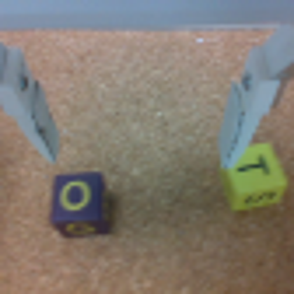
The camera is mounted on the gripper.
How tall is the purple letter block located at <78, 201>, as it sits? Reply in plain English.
Its top is 3.5 cm up.

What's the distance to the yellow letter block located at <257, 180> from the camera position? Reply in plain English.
The camera is 25.1 cm from the yellow letter block located at <257, 180>.

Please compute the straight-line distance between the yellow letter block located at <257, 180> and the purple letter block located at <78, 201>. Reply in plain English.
Around 12.2 cm.

